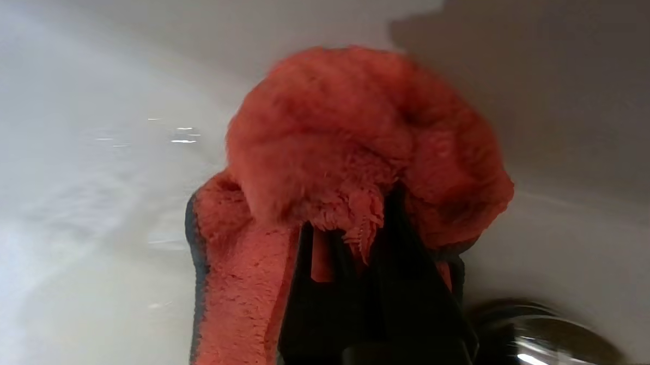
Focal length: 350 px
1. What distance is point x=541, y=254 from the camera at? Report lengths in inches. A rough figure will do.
Around 4 in.
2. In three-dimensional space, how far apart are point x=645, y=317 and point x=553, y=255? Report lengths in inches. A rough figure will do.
About 1 in.
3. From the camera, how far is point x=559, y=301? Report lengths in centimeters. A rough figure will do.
I'd estimate 10 cm.
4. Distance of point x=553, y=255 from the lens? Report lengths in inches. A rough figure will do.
The camera is 4 in from point x=553, y=255.
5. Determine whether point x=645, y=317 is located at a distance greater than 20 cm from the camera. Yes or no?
No
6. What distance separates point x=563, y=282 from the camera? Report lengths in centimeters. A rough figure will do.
I'd say 10 cm.
